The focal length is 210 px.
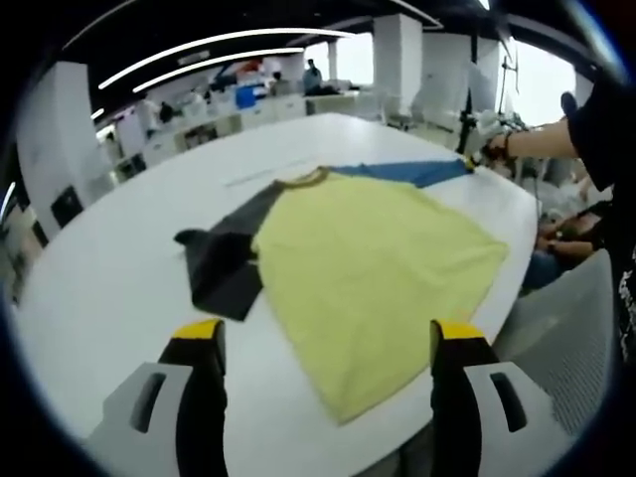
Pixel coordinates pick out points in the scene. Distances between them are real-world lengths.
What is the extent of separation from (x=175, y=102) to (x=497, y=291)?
695.3 cm

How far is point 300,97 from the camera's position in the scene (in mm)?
2162

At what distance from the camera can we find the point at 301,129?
83.3cm

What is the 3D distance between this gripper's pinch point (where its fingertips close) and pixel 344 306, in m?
0.113

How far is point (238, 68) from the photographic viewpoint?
4333 mm

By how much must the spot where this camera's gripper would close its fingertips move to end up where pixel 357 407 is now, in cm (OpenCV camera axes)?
(3.1, 10.9, 1.9)

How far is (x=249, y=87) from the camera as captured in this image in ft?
6.191

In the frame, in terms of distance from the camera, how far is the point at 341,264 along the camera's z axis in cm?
27.7

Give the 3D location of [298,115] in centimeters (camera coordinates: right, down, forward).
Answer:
(-33.1, -142.8, 226.6)

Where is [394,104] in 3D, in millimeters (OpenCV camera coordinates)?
(1198, -2269, 3090)

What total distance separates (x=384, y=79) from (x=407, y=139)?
406.4 centimetres

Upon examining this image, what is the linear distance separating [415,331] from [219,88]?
6.351 m

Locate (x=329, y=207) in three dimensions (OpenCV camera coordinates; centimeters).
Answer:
(0.6, -4.7, 37.3)

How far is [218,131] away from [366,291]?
16.116 ft

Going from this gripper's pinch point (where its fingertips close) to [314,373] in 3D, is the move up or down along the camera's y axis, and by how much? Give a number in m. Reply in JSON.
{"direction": "down", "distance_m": 0.086}

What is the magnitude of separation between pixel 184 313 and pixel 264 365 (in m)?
0.135

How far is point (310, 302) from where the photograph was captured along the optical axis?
0.236m

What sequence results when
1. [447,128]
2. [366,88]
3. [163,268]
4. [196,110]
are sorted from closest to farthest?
[163,268] → [196,110] → [366,88] → [447,128]

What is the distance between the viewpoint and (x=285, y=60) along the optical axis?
15.232ft

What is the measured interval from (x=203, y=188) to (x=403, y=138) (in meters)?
0.707

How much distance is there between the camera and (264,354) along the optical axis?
189mm

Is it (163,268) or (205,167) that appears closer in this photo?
(163,268)

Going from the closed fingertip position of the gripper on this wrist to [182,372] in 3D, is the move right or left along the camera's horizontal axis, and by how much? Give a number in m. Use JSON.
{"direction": "left", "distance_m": 0.055}

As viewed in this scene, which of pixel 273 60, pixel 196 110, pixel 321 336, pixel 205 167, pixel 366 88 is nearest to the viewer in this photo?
pixel 321 336

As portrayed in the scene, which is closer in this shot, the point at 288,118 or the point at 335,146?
the point at 335,146

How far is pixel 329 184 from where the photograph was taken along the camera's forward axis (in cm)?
43.4

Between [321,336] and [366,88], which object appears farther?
[366,88]
